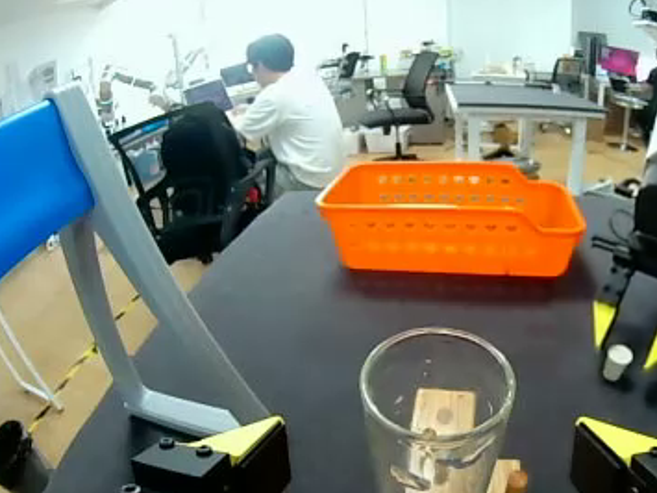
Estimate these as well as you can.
Say the depth of point (x=517, y=230). (in m)
Answer: 0.364 m
Tell me the distance from the viewpoint to point (x=334, y=403). (in m)
Answer: 0.301 m
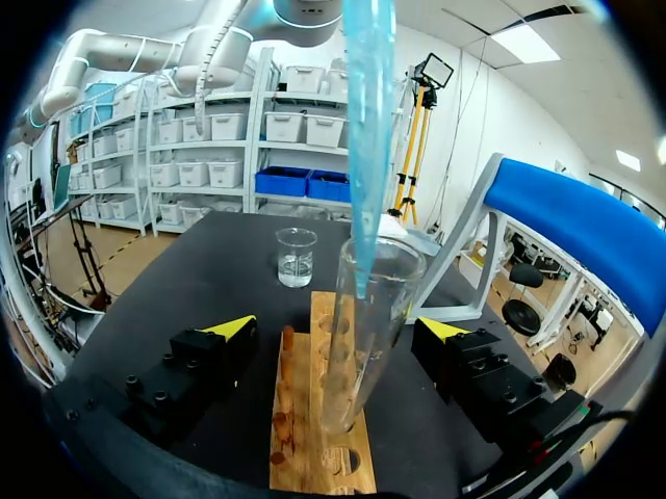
Say the depth of point (x=462, y=317). (in m)
Answer: 0.318 m
Tell me the distance from the viewpoint to point (x=306, y=131). (in m)
Answer: 1.602 m
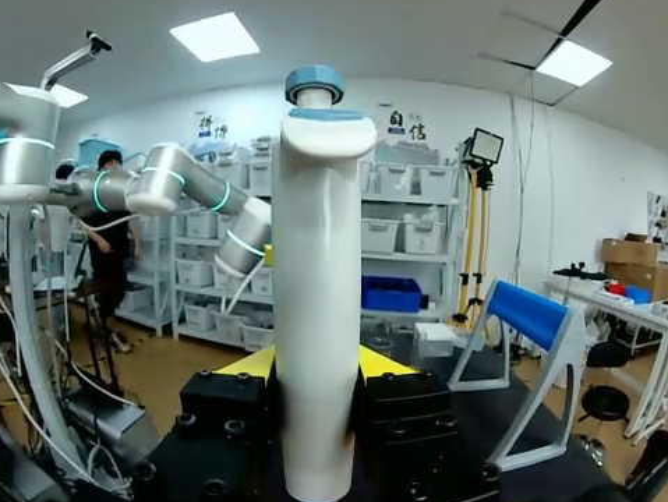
Say the depth of point (x=353, y=108). (in m)
Answer: 2.575 m
Tell me the distance from the viewpoint to point (x=101, y=208). (in m)
Answer: 0.634 m
